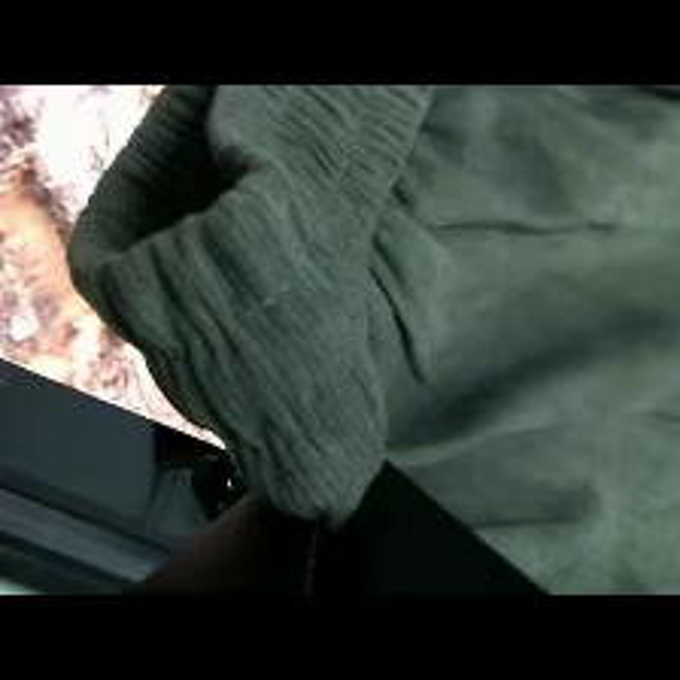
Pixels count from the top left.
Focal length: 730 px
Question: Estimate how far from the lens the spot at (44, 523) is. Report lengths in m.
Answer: Approx. 0.240 metres

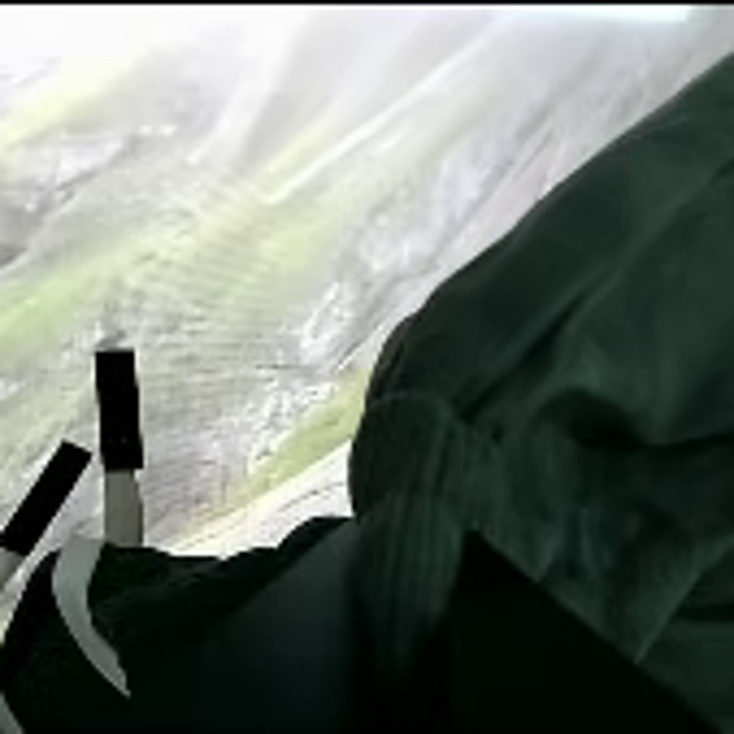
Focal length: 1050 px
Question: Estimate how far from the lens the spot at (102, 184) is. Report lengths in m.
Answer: Approx. 0.335 metres

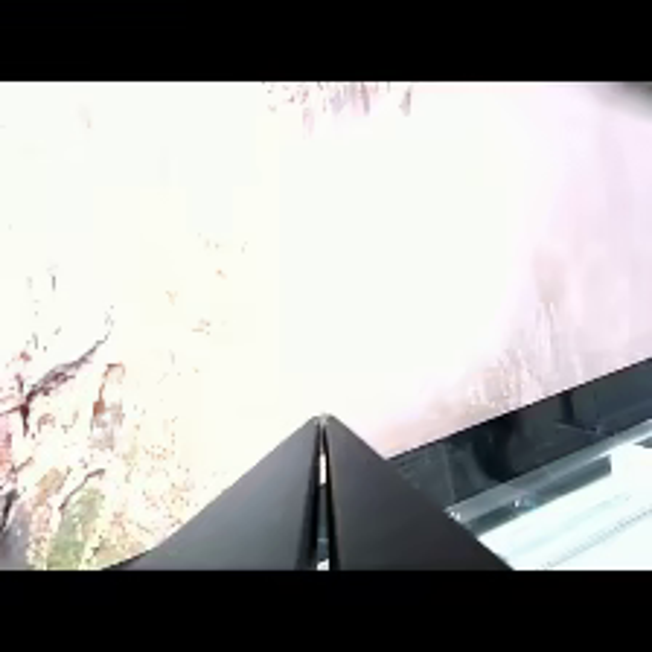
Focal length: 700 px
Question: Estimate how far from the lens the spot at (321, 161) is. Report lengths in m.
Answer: Approx. 0.345 metres

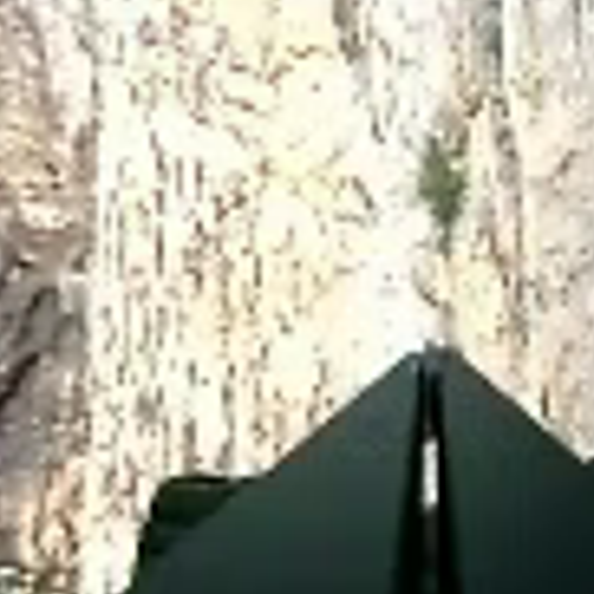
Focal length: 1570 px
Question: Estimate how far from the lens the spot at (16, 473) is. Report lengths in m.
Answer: Approx. 0.377 metres

